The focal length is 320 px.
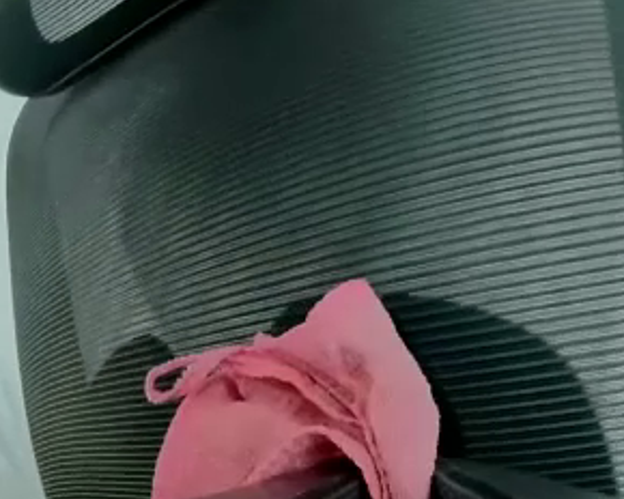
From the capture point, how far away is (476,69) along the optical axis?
0.370 feet

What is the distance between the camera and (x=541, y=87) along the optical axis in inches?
3.91

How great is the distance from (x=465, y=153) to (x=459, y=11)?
70 mm

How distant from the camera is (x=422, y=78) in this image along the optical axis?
0.403ft

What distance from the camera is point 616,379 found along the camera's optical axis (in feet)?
0.225

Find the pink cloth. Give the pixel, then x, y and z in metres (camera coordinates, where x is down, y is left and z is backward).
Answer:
[334, 420], at (0.051, -0.005, -0.089)

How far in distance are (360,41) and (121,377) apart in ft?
0.683

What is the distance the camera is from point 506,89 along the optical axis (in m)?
0.106

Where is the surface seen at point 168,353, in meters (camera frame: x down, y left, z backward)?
(0.048, 0.071, -0.155)

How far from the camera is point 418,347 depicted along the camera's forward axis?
102 millimetres

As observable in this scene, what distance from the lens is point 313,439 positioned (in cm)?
9.2

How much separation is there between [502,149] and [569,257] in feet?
0.151

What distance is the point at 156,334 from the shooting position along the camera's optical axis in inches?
6.35

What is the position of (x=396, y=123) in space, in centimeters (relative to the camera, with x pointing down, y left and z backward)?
(-5.1, -3.2, -12.5)

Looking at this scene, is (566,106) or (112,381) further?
(112,381)

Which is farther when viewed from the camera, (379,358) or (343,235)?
(343,235)

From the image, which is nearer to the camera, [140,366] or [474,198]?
[474,198]

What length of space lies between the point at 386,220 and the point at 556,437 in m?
0.099
